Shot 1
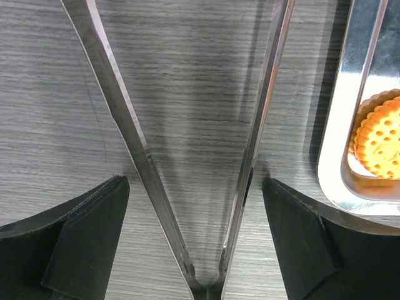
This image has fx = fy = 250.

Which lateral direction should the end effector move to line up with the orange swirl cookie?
Right.
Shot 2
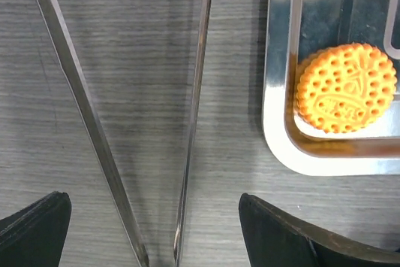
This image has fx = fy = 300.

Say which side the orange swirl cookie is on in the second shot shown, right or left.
Right.
